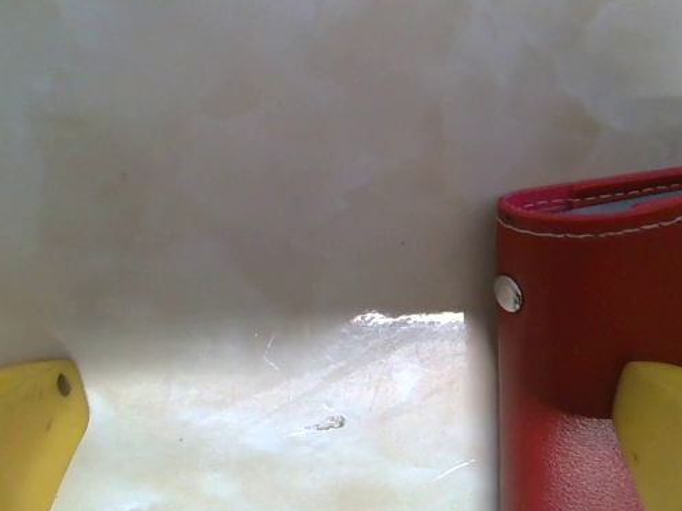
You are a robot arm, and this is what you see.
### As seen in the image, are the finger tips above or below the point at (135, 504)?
above

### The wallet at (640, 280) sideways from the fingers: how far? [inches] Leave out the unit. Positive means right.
2

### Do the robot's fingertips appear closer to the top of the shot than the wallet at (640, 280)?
no

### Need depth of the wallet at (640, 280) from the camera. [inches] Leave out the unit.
3

